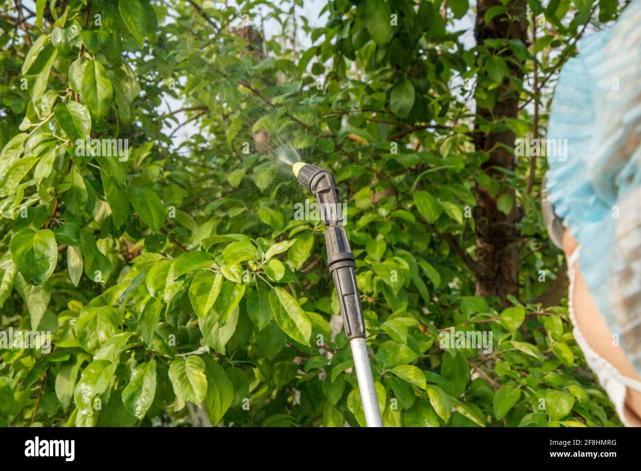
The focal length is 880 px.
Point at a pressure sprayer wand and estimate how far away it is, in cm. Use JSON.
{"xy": [343, 279], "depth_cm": 93.9}
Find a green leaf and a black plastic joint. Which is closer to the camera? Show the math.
Green leaf: at (217, 391), depth ≈ 113.0 cm
Black plastic joint: at (344, 281), depth ≈ 93.8 cm
Comparison: 93.8 < 113.0
Closer: black plastic joint
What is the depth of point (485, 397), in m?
1.425
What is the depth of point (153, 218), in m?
1.233
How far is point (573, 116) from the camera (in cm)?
74.9
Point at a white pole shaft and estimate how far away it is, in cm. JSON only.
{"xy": [365, 383], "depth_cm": 89.1}
